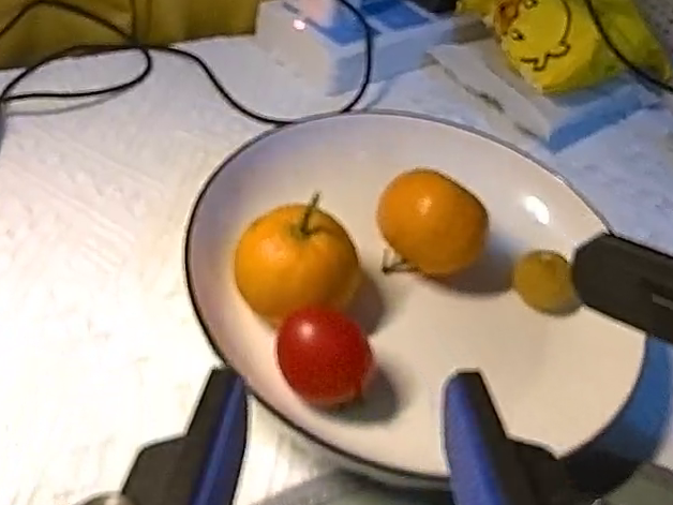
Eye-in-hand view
Which is nearer to bumping into the bottom border of the picture: the small orange fruit @ (293, 257) or the red tomato @ (323, 350)?
the red tomato
After applying np.flipud to the image, which would appear higher, the red tomato @ (323, 350) or the small orange fruit @ (293, 257)?
the red tomato
Which border of the frame, right or left, lies furthest from the white plate @ (561, 374)?
left
